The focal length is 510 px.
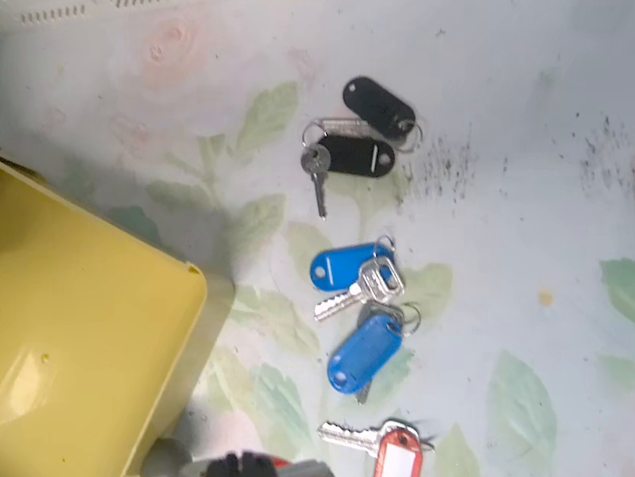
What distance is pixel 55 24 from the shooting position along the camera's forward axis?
14.03 inches

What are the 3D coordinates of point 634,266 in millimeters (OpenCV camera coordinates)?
(160, 11, 303)

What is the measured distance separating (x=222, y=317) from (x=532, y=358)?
16.8 centimetres

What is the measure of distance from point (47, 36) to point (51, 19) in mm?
15

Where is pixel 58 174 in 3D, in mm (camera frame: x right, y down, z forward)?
(-187, -42, 341)

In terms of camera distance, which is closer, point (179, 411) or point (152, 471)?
point (152, 471)

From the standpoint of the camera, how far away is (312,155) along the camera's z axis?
0.324m

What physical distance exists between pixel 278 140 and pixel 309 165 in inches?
1.07

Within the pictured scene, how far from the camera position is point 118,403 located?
31.6 centimetres

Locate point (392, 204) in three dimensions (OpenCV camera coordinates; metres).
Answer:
(0.042, -0.020, 0.318)

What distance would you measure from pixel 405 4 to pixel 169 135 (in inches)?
6.89

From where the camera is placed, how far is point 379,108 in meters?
0.323

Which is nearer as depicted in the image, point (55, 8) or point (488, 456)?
point (488, 456)

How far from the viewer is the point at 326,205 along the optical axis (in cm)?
32.2

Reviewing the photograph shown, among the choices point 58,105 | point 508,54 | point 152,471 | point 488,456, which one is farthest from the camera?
point 58,105

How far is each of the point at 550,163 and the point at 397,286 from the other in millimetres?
107

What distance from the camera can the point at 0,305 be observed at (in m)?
0.328

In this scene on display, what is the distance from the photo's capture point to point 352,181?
32.2cm

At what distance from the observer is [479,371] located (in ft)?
0.993

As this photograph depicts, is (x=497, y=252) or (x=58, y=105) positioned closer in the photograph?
(x=497, y=252)

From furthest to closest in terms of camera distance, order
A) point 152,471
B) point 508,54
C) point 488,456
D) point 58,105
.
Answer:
point 58,105, point 508,54, point 488,456, point 152,471

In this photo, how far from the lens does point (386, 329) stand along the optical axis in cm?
30.4

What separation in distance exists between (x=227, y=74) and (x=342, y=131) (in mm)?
88
